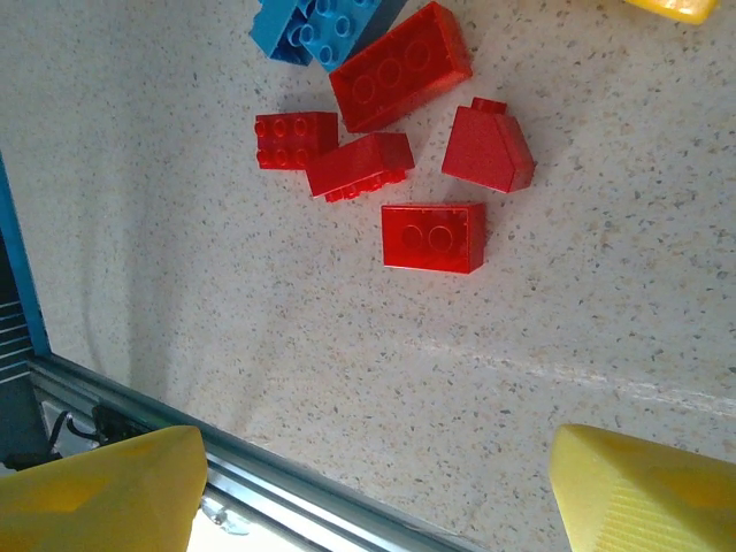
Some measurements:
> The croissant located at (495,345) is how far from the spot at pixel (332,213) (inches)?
not in view
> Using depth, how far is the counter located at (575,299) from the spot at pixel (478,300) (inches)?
1.9 inches
